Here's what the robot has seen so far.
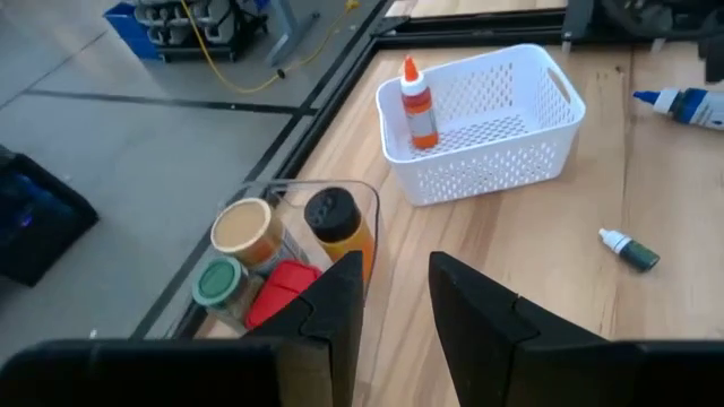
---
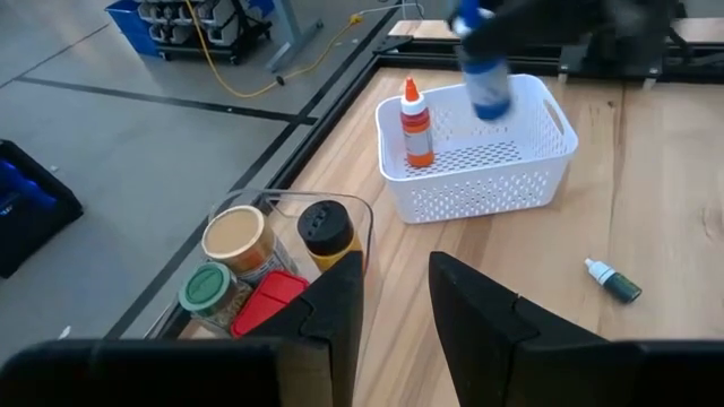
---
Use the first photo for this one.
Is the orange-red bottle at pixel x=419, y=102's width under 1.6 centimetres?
No.
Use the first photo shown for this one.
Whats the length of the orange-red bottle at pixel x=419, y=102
My estimate is 11.5 centimetres.
